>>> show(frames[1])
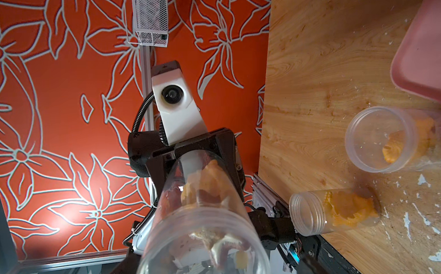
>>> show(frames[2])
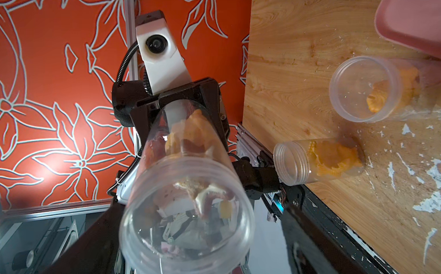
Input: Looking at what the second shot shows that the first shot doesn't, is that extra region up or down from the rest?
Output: down
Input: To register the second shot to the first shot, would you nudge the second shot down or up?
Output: down
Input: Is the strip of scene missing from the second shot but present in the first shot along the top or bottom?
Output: top
